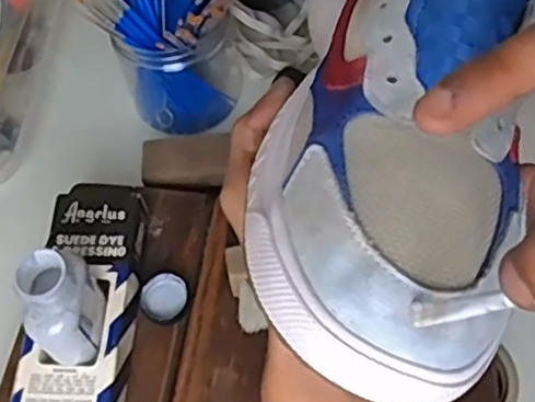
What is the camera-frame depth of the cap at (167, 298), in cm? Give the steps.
Edges: (164, 272), (164, 323)
True size across the line of sight: about 3.1 cm
Size in the image = 323 - 272 = 51 px
Focal length: about 700 px
Depth = focal length * true size / size in the image = 700 * 3.1 / 51 = 42.5 cm
